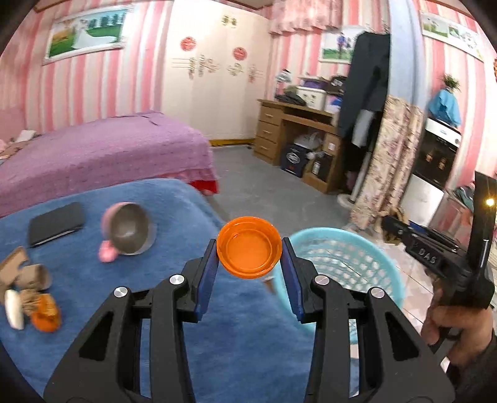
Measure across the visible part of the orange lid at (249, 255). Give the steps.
Actual span: about 3.9 cm
Endpoints: (249, 216), (249, 279)
Apparent span = 279 - 216 = 63 px
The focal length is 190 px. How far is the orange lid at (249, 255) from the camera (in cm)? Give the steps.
Depth = focal length * actual span / apparent span = 190 * 3.9 / 63 = 11.8 cm
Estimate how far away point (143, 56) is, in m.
1.81
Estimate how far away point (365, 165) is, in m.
1.35
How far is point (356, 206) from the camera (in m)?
1.15
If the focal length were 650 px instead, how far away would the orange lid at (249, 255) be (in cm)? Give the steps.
Depth = focal length * actual span / apparent span = 650 * 3.9 / 63 = 40.2 cm
